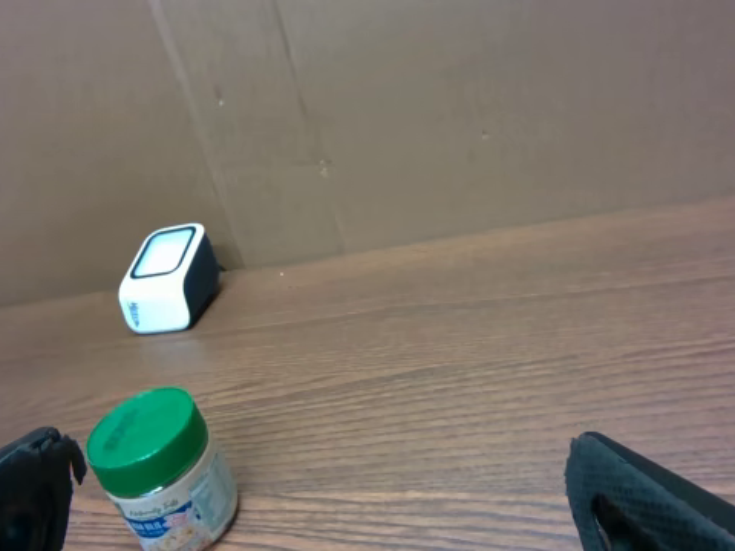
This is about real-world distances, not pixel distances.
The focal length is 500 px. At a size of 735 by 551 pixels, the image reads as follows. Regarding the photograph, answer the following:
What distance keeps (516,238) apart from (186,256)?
1.272 feet

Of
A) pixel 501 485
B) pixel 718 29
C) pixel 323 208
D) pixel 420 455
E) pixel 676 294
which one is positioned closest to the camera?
pixel 501 485

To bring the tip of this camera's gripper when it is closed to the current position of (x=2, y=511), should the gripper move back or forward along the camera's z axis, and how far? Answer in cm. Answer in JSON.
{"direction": "back", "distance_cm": 2.3}

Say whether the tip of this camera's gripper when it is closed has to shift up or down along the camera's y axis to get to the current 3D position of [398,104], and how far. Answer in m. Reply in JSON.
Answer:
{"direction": "up", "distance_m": 0.229}

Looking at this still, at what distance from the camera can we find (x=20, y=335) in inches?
26.21

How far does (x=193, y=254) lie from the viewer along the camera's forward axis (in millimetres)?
576

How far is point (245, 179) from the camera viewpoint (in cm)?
63.8

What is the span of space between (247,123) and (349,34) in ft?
0.533

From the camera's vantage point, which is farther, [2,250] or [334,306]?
[2,250]

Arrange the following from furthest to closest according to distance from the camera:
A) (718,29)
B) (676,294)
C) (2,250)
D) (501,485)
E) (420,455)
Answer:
1. (2,250)
2. (718,29)
3. (676,294)
4. (420,455)
5. (501,485)

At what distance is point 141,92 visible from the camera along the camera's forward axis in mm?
602

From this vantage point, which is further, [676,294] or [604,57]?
[604,57]

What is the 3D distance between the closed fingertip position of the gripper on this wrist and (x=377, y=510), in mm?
234

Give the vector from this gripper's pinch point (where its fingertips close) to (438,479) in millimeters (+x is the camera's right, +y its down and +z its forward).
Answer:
(51, 93, 218)

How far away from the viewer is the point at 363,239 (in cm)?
65.3

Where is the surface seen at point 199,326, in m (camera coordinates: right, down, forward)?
(-0.196, 0.060, 0.566)

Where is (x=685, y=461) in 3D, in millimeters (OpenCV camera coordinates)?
(177, 104, 289)

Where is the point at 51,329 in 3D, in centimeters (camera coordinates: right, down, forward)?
(-44.5, 7.7, 66.4)

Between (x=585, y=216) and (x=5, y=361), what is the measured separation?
74.0 centimetres

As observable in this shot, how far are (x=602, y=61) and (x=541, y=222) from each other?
0.594ft

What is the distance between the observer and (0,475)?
0.233 feet

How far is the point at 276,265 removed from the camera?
2.240 ft

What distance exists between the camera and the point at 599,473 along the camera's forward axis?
0.286ft

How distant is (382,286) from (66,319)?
1.546 feet

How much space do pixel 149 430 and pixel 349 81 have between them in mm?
434

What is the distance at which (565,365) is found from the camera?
1.251ft

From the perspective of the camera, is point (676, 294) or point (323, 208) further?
point (323, 208)
